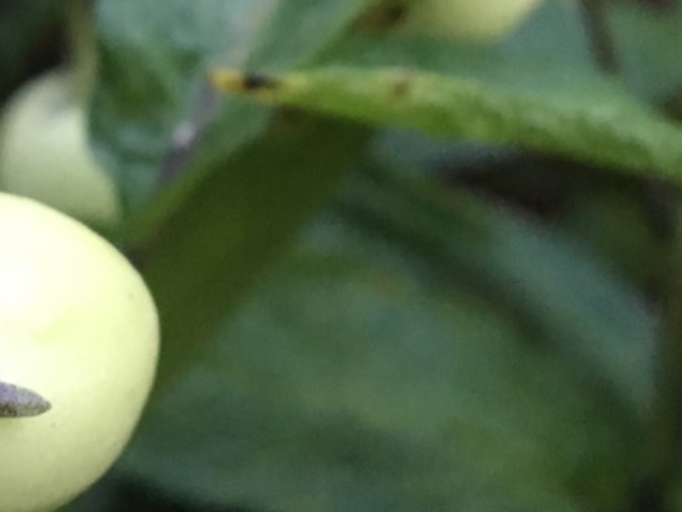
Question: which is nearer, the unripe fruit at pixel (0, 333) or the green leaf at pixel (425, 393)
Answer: unripe fruit

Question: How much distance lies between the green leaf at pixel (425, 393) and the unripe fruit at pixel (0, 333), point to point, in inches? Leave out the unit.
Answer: 4.0

